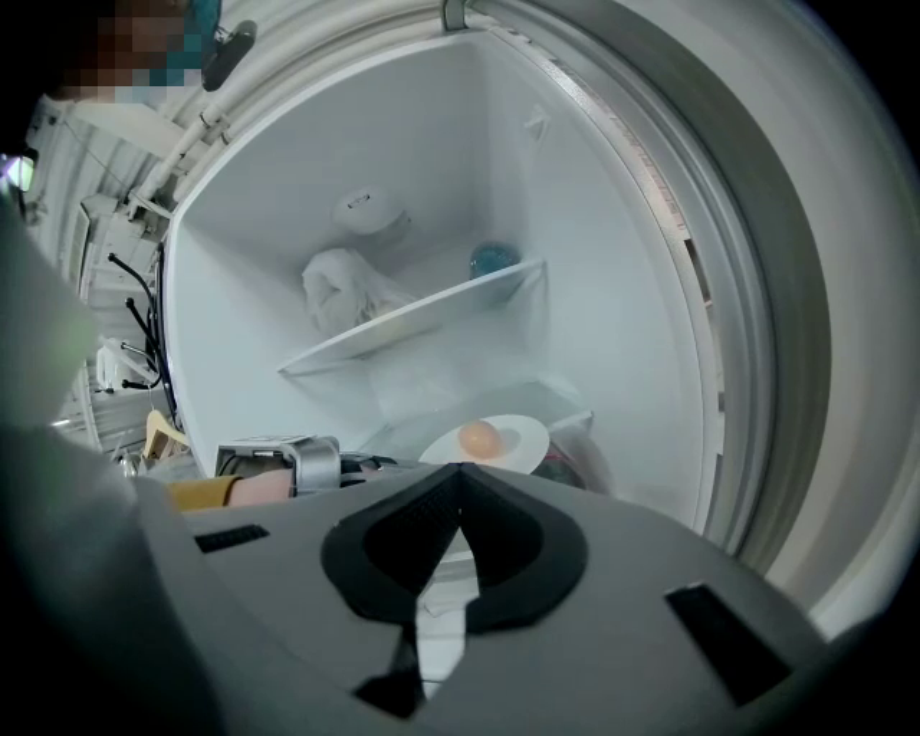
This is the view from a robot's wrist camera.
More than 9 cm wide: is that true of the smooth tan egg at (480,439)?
no

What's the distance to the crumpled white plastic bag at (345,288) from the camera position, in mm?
about 356 mm

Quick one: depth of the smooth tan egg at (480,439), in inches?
about 8.9 in

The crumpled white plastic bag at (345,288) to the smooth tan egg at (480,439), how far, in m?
about 0.344 m

